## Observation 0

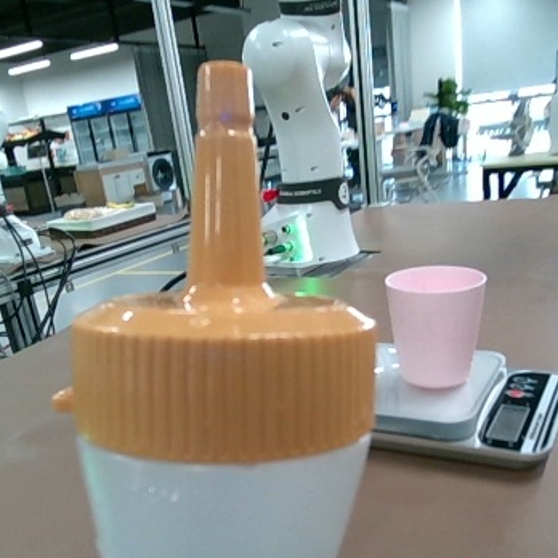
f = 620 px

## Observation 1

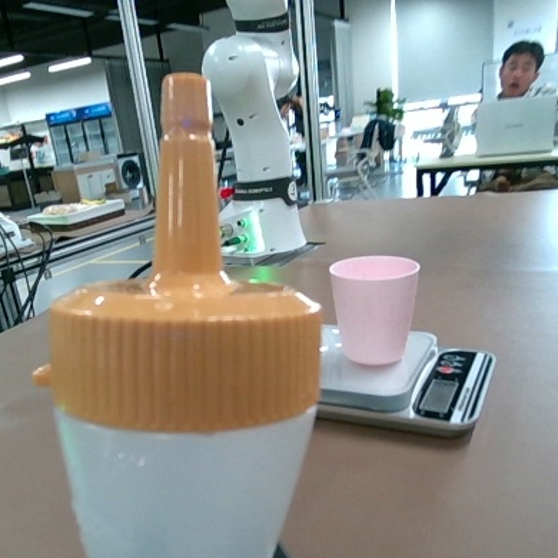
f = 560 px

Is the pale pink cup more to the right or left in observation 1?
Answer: Right
